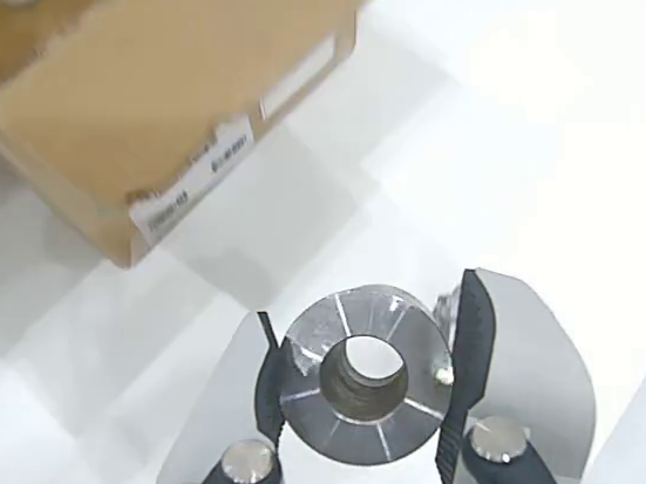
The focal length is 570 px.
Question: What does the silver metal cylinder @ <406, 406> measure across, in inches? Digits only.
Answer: 1.3

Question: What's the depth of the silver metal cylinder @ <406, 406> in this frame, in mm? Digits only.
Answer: 111

